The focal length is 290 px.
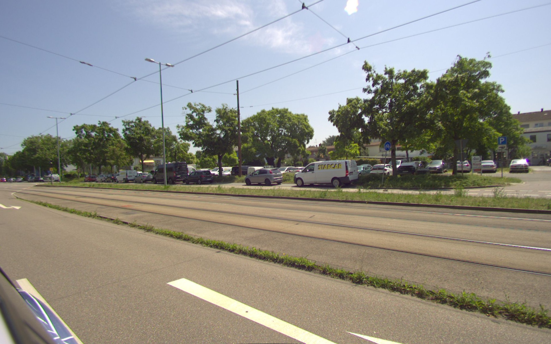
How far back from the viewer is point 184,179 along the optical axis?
3329cm

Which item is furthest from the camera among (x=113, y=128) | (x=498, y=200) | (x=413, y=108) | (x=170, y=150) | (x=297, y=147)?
(x=113, y=128)

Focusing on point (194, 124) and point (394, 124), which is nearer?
point (394, 124)

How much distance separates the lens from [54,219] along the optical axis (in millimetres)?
9759

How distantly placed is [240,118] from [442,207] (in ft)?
93.2

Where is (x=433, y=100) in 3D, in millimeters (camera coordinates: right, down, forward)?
(10540, -4484, 18631)

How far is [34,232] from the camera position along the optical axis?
24.1 feet

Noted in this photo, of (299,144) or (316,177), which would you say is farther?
(299,144)

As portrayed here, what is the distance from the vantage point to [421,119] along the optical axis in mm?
20511

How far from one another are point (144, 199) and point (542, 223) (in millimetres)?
15631

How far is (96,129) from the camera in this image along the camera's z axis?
2267 inches

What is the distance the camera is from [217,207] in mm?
10881

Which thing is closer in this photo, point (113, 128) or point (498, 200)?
point (498, 200)

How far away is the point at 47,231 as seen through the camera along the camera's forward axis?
7483mm

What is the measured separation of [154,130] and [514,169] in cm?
4769

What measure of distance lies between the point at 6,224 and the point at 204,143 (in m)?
24.4

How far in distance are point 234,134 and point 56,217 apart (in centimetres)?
2400

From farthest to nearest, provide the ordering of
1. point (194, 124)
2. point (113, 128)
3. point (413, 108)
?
point (113, 128)
point (194, 124)
point (413, 108)

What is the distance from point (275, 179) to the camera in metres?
24.8

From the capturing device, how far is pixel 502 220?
6698mm

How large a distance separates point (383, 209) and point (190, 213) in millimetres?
6318

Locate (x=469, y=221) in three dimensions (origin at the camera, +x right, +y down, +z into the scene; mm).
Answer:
(4558, 1128, 6571)

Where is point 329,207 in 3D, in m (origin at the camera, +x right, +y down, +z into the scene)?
(1.97, 1.20, 9.67)
